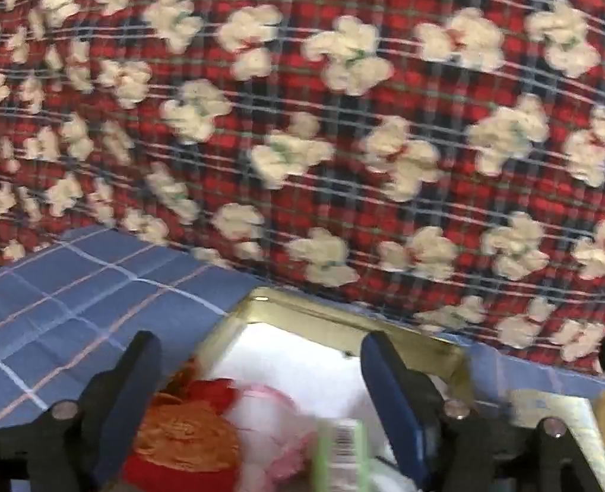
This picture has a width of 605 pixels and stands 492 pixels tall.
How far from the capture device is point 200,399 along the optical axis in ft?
0.631

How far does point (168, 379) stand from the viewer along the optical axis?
19.6 cm

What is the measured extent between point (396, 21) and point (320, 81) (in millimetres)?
90

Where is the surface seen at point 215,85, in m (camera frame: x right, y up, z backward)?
(-0.083, 0.159, -0.327)

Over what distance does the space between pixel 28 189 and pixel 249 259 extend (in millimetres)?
438

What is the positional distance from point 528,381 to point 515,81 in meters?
0.300

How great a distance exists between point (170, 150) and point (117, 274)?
0.497 feet

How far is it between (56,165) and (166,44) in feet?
1.010

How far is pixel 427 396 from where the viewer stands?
85 mm

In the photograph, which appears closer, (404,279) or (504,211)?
(504,211)

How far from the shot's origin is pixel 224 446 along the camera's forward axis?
0.150 metres

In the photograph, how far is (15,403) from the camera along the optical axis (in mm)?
183

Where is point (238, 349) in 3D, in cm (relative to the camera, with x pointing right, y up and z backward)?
(-5.3, -8.8, -29.6)

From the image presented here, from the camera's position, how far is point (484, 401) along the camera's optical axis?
0.948ft

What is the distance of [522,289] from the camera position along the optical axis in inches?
13.12

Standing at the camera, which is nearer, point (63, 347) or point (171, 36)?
point (63, 347)

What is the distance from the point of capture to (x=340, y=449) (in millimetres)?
170

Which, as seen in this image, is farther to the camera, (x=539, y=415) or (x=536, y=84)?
(x=536, y=84)

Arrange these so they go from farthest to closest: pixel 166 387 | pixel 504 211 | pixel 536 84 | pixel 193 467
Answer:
pixel 504 211, pixel 536 84, pixel 166 387, pixel 193 467

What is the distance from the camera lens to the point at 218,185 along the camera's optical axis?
1.232ft

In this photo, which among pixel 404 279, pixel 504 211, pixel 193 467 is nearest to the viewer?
pixel 193 467

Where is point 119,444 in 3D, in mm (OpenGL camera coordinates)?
(-41, -47, -68)

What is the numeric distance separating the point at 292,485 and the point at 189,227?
0.326 metres
